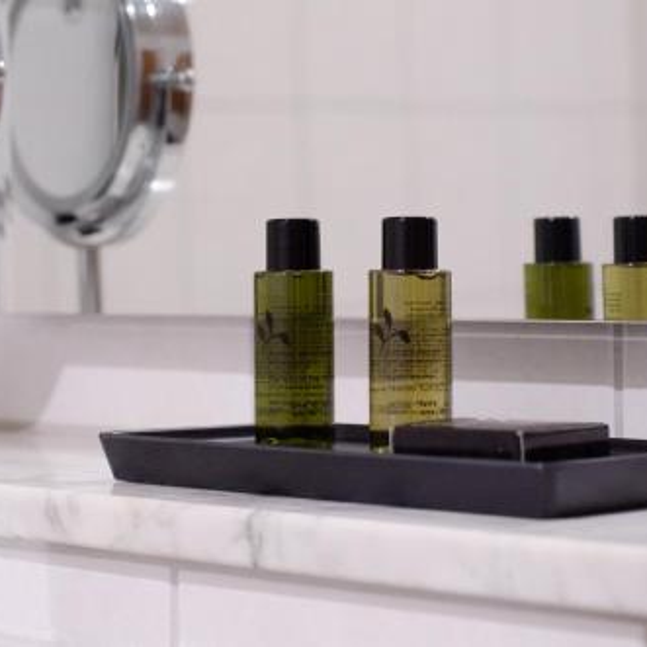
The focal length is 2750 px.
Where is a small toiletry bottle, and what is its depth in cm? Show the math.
Position in the image: (409, 331)
Edges: (386, 450), (411, 217)
Size in the image = √((411 − 386)² + (450 − 217)²) = 234 px
True size ≈ 10.5 cm
Distance = focal length × true size / size in the image = 2750 × 10.5 / 234 = 123.4 cm
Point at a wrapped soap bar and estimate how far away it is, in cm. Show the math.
Position in the image: (505, 438)
Edges: (393, 438), (606, 440)
Size in the image = √((606 − 393)² + (440 − 438)²) = 213 px
True size ≈ 8.9 cm
Distance = focal length × true size / size in the image = 2750 × 8.9 / 213 = 114.9 cm
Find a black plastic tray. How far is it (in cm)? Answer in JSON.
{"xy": [429, 472], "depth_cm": 114.6}
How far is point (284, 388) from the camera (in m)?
1.257
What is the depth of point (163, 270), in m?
1.548
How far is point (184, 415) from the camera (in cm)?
155.4
